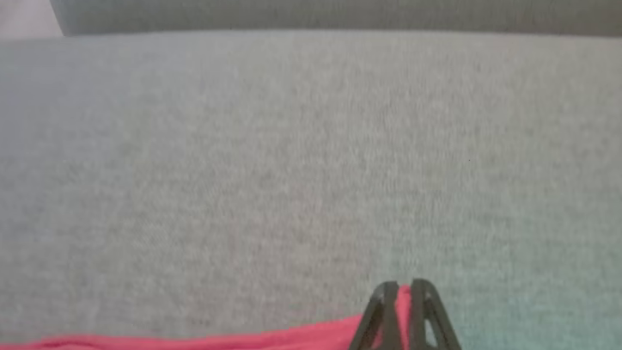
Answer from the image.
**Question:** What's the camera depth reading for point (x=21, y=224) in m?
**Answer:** 0.159

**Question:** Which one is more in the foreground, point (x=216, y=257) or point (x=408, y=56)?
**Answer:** point (x=216, y=257)

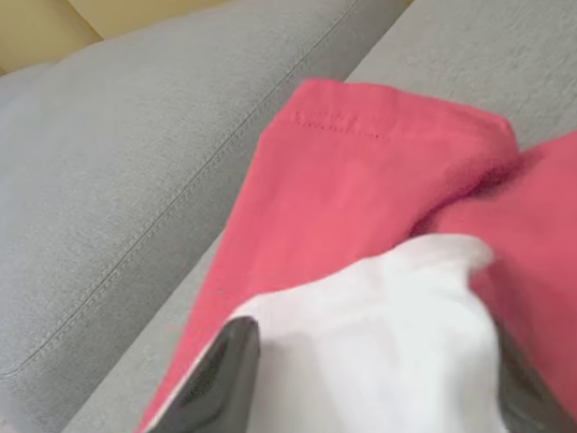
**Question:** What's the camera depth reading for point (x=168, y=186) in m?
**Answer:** 0.467

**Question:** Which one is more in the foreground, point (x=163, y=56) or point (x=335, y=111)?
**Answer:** point (x=335, y=111)

